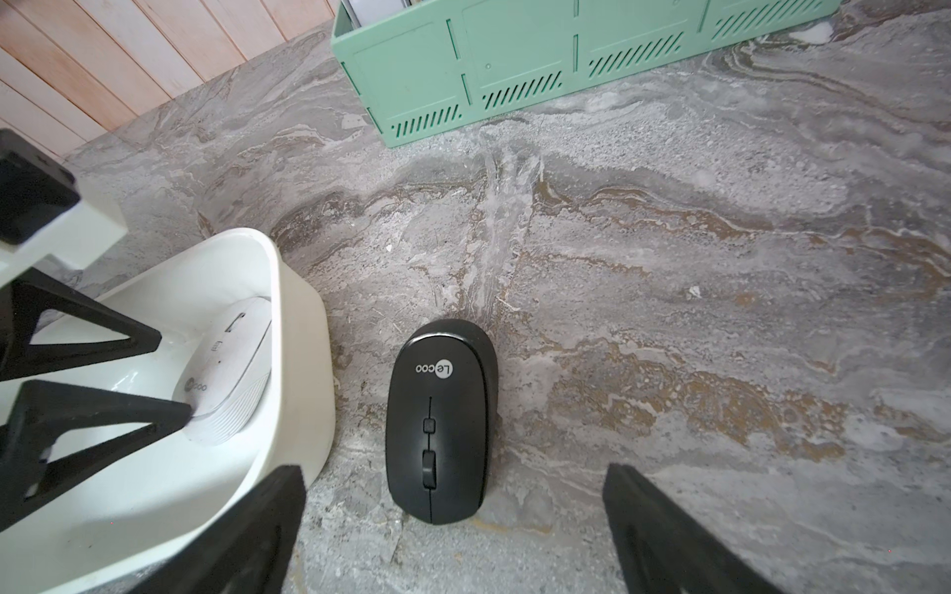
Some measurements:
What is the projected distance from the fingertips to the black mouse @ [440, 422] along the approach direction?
about 6.1cm
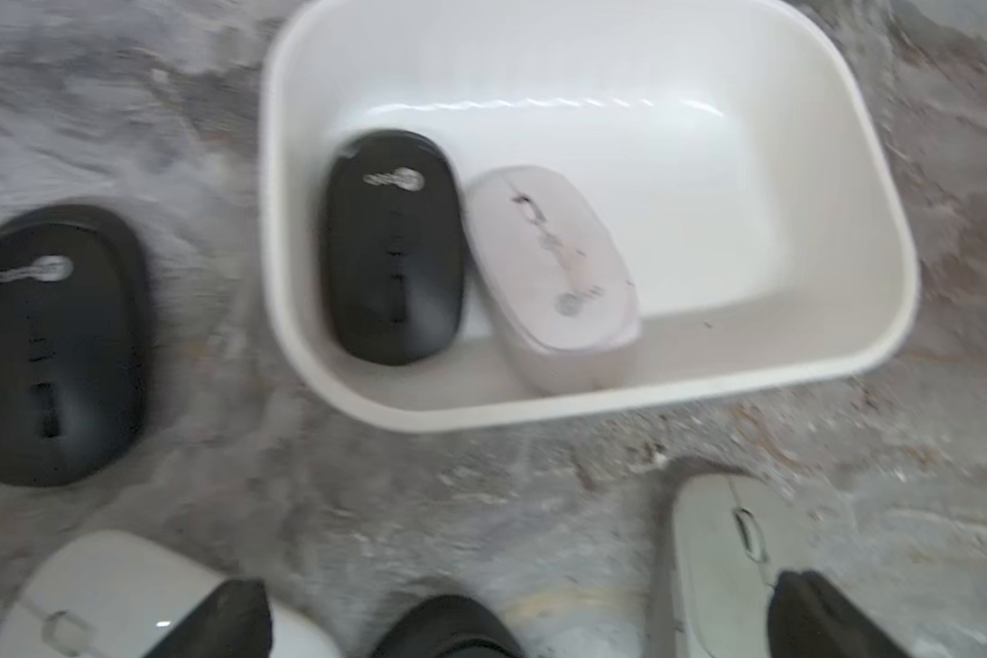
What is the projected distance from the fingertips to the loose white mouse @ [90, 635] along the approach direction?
about 6.3cm
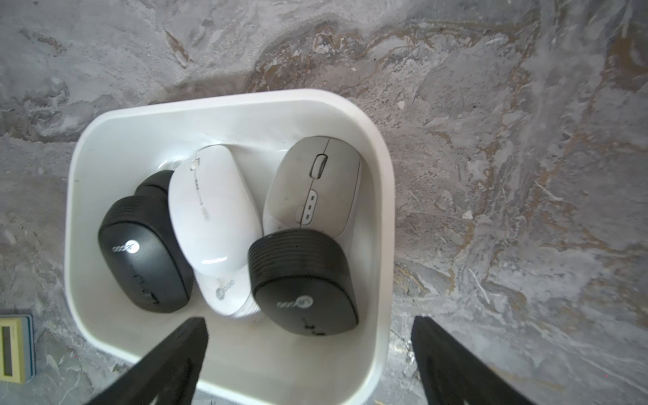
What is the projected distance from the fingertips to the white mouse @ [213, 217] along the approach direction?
about 7.2cm
